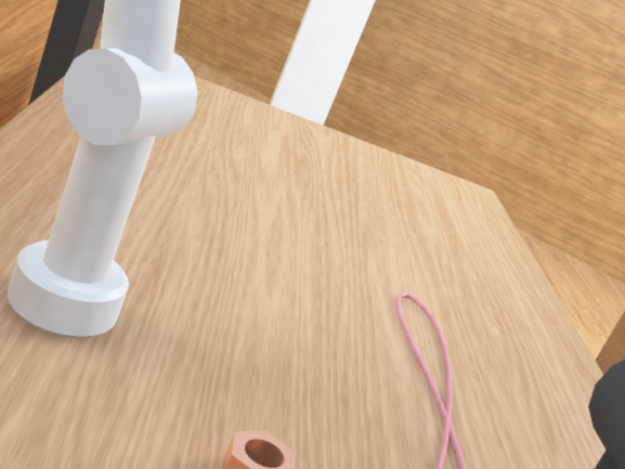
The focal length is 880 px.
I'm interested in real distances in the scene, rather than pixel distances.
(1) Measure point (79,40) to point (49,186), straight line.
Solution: About 152.4 cm.
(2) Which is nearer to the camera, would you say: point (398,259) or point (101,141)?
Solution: Point (101,141).
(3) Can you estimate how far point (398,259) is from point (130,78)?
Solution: About 49.3 cm.
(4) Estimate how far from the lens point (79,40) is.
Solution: About 218.0 cm.
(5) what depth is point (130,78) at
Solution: About 50.4 cm.
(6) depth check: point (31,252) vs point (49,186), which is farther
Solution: Point (49,186).
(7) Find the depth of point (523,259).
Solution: About 111.6 cm.
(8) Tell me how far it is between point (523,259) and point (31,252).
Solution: About 70.3 cm.
